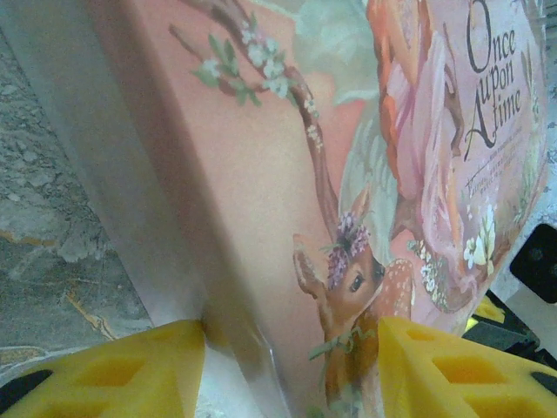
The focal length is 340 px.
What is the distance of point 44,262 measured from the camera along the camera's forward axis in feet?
0.360

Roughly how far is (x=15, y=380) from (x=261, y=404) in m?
0.050

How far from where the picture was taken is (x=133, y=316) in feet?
0.429

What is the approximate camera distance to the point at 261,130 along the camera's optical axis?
63 millimetres

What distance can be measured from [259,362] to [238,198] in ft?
0.121

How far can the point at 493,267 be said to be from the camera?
0.158 m

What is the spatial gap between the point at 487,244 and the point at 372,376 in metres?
0.094

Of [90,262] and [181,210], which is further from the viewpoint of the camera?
[90,262]

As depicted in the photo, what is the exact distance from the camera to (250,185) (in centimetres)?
6.3

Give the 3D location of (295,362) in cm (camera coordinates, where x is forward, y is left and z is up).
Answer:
(7.3, -0.3, -3.3)

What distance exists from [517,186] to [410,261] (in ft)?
0.377

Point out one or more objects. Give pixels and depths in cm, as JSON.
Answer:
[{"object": "box", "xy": [287, 174], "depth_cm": 6.8}]

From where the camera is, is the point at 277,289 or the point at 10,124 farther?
the point at 10,124

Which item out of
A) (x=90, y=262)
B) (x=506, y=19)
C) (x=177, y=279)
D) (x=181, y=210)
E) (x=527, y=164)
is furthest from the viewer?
(x=527, y=164)

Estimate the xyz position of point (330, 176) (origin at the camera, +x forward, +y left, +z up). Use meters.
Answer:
(0.076, -0.011, 0.007)

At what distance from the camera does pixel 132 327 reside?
0.131 meters

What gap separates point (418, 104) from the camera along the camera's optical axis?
0.100 m

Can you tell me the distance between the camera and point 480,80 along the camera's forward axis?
134 mm
